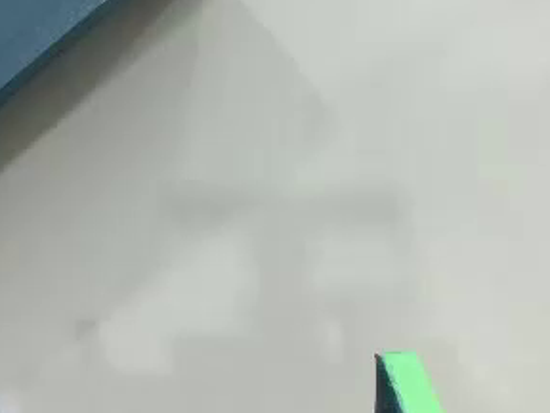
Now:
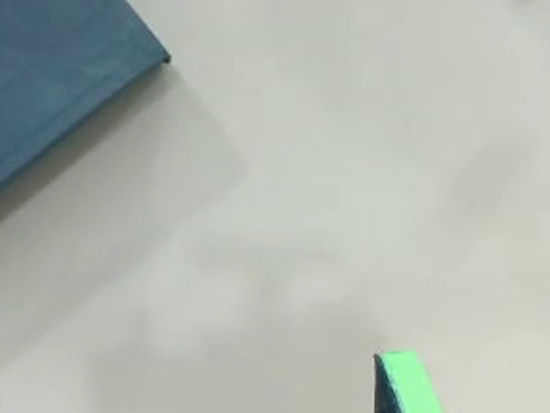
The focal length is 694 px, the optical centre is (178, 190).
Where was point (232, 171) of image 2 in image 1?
[311, 127]
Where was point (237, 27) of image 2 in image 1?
out of view
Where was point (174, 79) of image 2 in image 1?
out of view
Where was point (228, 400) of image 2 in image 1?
out of view
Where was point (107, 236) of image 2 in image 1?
[115, 232]
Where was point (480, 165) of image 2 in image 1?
out of view
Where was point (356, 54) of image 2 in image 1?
out of view
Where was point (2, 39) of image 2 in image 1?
out of view
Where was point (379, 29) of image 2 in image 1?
out of view
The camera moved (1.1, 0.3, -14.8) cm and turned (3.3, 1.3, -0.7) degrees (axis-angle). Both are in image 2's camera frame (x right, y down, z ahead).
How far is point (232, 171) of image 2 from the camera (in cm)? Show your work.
In image 1: (311, 127)
Lens distortion: small
With the camera's turn undone = (311, 127) rotated by (-3.3, -1.3, 0.7) degrees = (295, 169)
Shift in x = 295 - 232 = 63 px
Pixels from centre = 295 - 178 = 117 px
Depth = (focal length × move right - pixels from centre × move ahead) / shift = (694 × 1.1 - 117 × (-14.8)) / 63 = (763.4 - (-1731.6)) / 63 = 2495 / 63 = 39.6 cm
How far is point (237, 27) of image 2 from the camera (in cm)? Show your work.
In image 1: out of view, so can't triangulate
Depth by eye ≈ 40.8 cm
